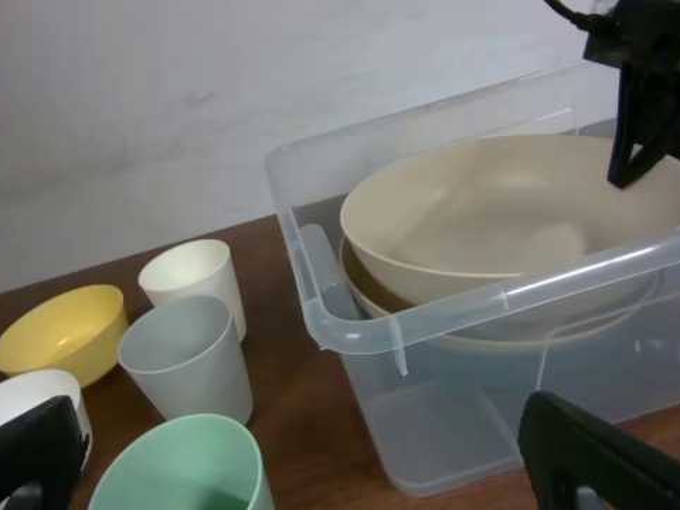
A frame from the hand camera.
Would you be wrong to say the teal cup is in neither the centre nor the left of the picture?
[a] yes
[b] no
[a]
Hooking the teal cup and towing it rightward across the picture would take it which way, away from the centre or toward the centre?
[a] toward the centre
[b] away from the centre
[a]
